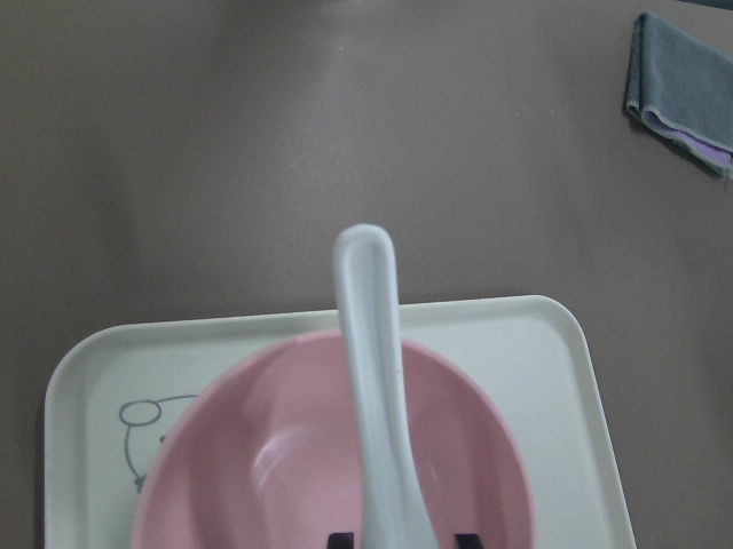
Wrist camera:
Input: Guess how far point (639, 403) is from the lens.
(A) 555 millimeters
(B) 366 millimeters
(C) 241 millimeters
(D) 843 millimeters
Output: B
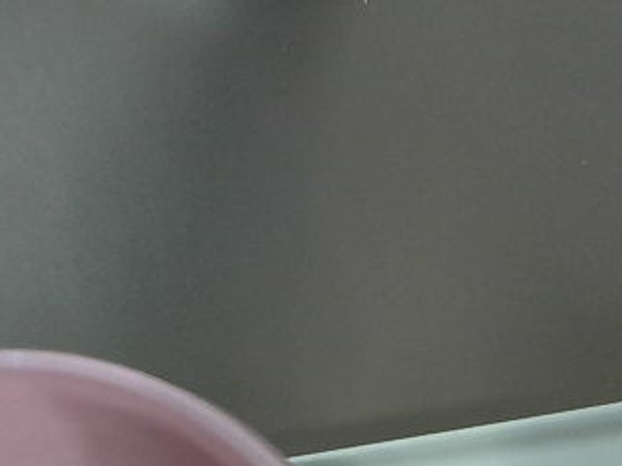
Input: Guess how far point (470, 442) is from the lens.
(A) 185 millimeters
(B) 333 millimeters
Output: B
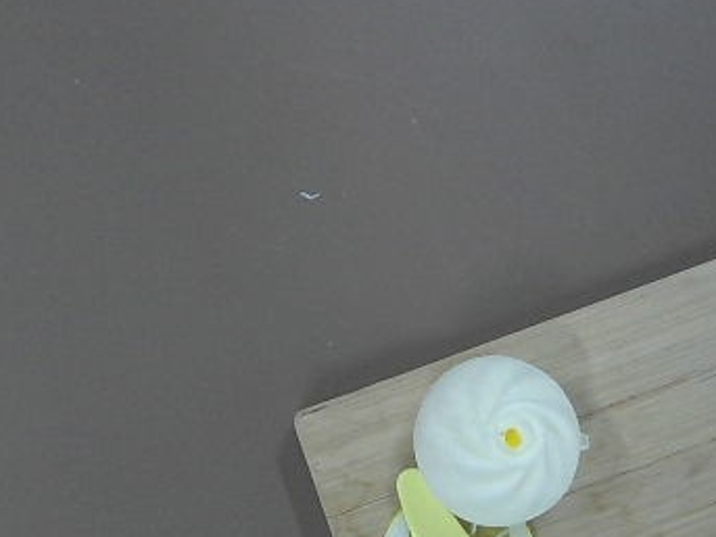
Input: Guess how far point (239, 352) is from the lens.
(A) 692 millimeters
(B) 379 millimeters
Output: B
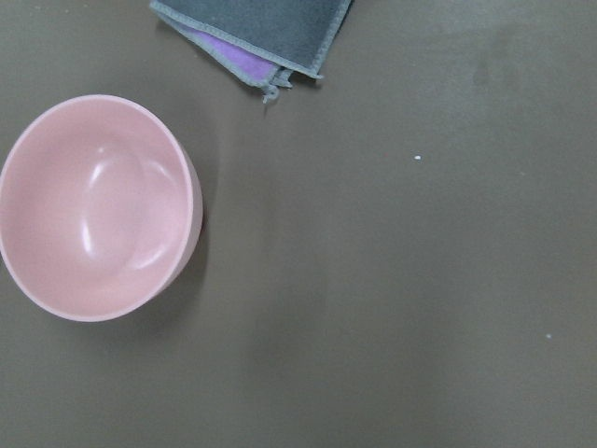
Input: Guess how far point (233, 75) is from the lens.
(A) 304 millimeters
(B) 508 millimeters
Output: A
